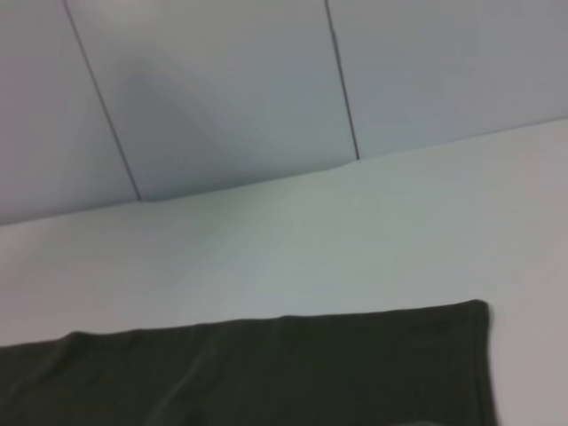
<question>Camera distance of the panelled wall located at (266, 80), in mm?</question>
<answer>Close to 816 mm.</answer>
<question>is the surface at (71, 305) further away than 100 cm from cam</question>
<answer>Nope.</answer>
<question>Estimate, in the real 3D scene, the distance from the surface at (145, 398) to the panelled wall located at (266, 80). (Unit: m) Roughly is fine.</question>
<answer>Somewhere around 0.53 m.</answer>
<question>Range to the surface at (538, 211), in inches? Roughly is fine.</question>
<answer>22 in, roughly.</answer>
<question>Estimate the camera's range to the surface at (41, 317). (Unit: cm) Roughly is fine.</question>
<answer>Its depth is about 62 cm.</answer>
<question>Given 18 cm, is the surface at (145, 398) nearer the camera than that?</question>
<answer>Nope.</answer>
